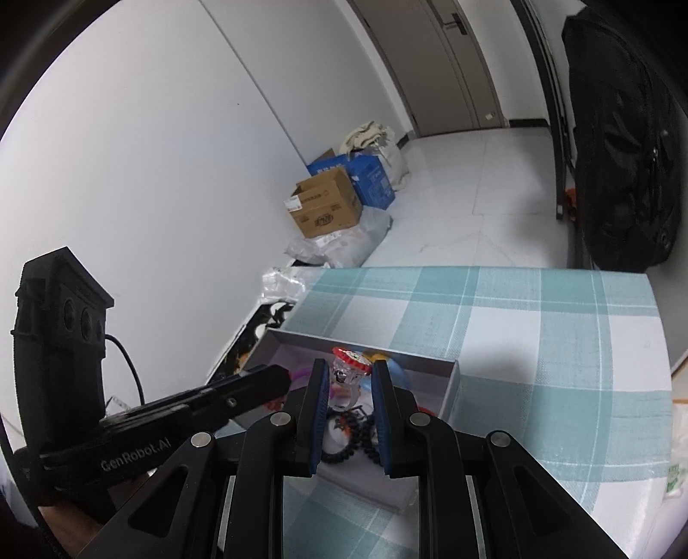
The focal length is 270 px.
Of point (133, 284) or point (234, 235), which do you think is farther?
point (234, 235)

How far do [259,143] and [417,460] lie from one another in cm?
124.8

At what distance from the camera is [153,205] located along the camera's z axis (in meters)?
0.682

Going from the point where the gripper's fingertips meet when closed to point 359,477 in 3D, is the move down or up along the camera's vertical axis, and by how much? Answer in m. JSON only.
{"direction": "down", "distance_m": 0.103}

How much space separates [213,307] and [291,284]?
0.329m

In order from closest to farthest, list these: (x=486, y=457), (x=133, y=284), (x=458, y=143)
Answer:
(x=486, y=457)
(x=133, y=284)
(x=458, y=143)

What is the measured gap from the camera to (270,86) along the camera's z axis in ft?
3.116

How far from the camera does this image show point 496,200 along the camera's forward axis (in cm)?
101.7

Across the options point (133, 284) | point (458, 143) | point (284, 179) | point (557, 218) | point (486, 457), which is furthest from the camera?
point (458, 143)

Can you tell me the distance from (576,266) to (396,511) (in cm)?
87.4

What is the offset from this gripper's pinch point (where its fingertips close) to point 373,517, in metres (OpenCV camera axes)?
(0.016, 0.125, 0.017)

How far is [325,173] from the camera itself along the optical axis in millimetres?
1075

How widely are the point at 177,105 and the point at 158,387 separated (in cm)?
106.7

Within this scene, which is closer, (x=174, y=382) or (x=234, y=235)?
(x=174, y=382)

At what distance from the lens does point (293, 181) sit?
1.168m

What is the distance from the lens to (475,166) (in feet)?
4.284

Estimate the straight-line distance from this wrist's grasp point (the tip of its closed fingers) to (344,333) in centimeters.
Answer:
16.4

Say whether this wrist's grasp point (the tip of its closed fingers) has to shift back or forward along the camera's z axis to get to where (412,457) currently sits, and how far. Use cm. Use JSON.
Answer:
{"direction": "back", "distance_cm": 6.4}

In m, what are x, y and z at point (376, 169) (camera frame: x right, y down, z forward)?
(0.128, -0.649, 1.215)

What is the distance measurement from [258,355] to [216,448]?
185 millimetres

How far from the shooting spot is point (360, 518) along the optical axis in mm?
149

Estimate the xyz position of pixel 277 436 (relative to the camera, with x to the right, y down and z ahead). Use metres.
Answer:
(-0.022, 0.041, 0.069)

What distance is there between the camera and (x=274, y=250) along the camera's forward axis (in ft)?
3.731

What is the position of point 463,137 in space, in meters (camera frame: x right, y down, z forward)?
(0.904, -1.288, 1.701)

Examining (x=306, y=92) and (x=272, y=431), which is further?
(x=306, y=92)

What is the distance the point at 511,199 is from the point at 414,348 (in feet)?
3.607

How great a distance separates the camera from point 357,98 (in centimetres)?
149.5
